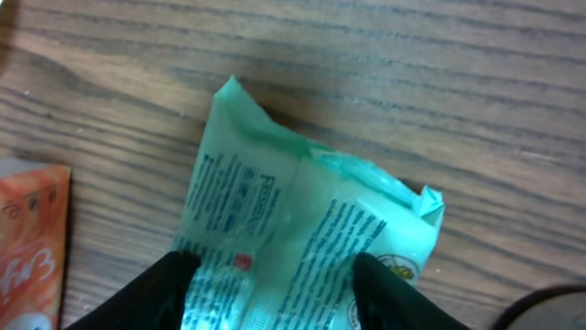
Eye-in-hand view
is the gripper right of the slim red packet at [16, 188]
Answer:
yes
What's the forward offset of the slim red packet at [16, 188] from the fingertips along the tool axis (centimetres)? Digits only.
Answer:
0.8
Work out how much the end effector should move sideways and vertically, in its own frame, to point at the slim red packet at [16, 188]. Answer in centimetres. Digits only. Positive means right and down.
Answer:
-7.6, -2.3
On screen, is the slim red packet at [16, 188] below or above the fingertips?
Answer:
above
